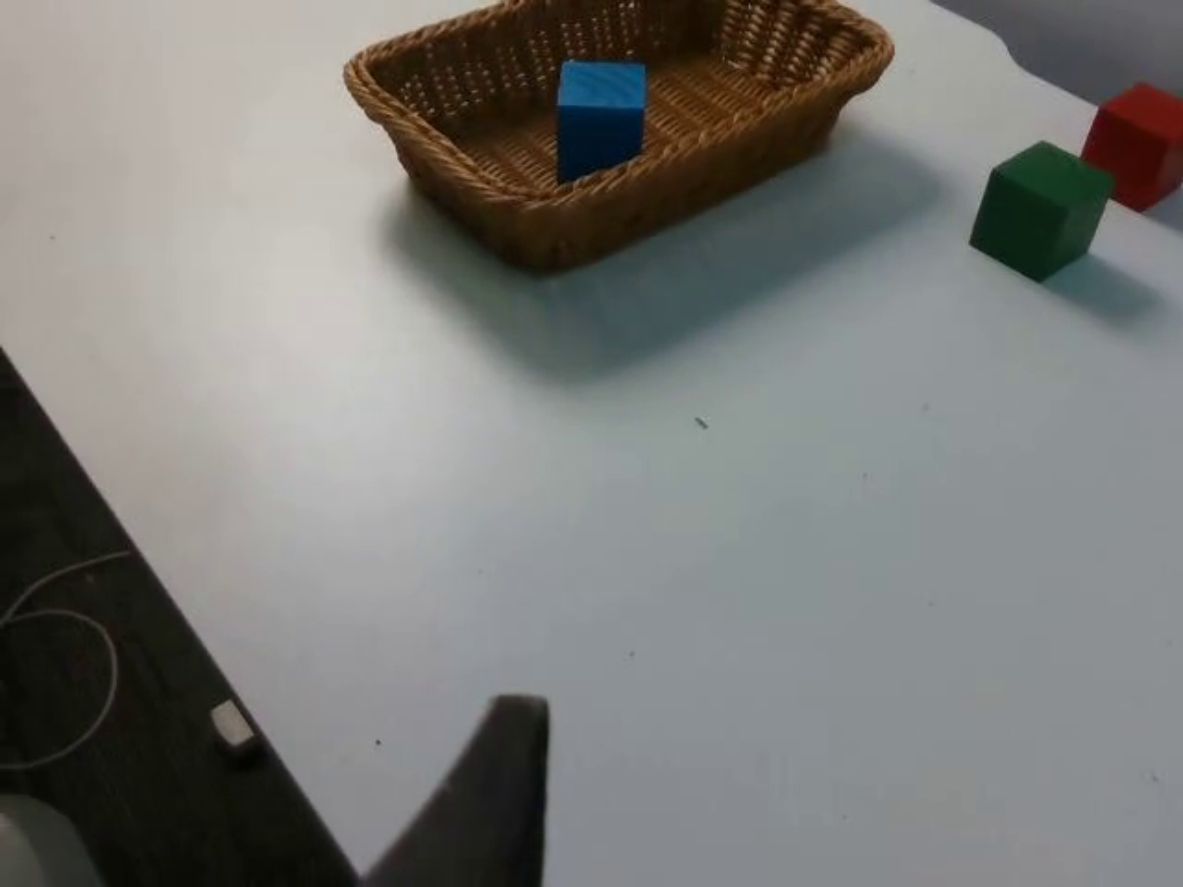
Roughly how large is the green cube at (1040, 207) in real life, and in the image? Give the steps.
True size ~ 6.9 cm
Endpoints: (1011, 267), (1068, 153)
Apparent size = sqrt((1068 - 1011)**2 + (267 - 153)**2) = 127 px
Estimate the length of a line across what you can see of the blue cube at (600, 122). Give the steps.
True size ~ 4.8 cm
Endpoints: (559, 121), (644, 124)
Apparent size = sqrt((644 - 559)**2 + (124 - 121)**2) = 85 px
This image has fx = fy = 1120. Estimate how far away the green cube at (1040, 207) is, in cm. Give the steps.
Depth = focal length * true size / apparent size = 1120 * 6.9 / 127 = 60.9 cm
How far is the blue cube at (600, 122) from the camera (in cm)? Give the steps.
Depth = focal length * true size / apparent size = 1120 * 4.8 / 85 = 63.2 cm
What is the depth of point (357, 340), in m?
0.593
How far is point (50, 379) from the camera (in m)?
0.565
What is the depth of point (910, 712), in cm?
45.0
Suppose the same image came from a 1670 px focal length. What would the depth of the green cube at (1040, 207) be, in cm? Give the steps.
Depth = focal length * true size / apparent size = 1670 * 6.9 / 127 = 90.7 cm
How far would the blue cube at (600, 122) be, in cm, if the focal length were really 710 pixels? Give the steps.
Depth = focal length * true size / apparent size = 710 * 4.8 / 85 = 40.1 cm
